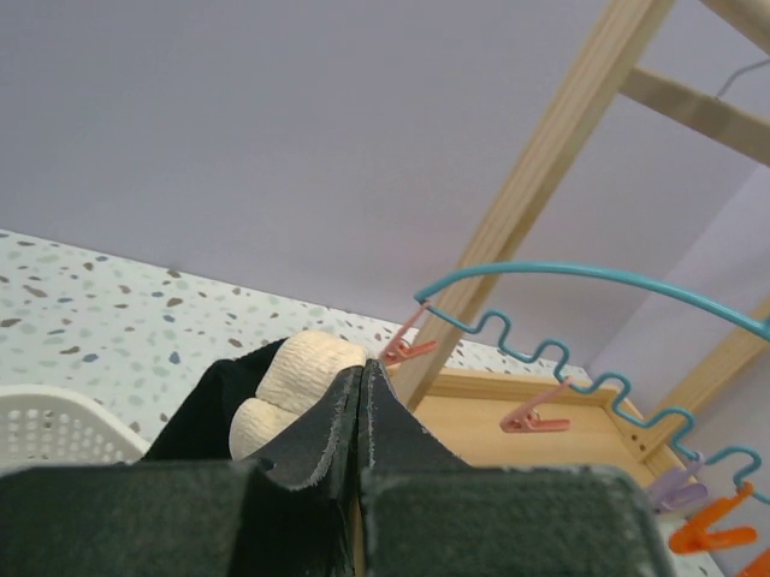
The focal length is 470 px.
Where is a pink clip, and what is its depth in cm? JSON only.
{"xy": [522, 420], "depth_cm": 38.6}
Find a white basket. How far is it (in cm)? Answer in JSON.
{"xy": [52, 426], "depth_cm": 39.4}
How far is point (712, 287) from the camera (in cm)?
80.4
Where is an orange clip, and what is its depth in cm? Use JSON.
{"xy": [691, 540], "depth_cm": 35.8}
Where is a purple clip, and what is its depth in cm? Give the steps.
Pixel: (669, 493)
Endpoints: (671, 469), (691, 504)
Apparent span = √((691 - 671)² + (504 - 469)²) = 40 px
Physical span ≈ 2.9 cm
Depth = focal length × physical span / apparent span = 470 × 2.9 / 40 = 34.1 cm
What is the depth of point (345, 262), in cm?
75.8
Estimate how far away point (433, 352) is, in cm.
47.1
